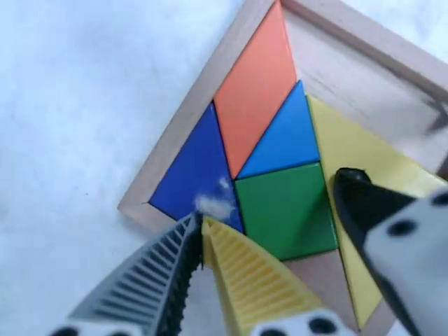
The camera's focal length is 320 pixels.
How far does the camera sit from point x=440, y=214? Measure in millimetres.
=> 77 mm
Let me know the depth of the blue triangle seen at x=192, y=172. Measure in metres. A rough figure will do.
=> 0.14 m
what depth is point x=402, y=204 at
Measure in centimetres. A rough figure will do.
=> 9 cm
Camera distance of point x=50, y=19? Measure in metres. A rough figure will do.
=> 0.15 m
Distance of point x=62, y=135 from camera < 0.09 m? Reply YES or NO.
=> NO
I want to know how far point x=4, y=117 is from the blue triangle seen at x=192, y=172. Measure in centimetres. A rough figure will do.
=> 9 cm
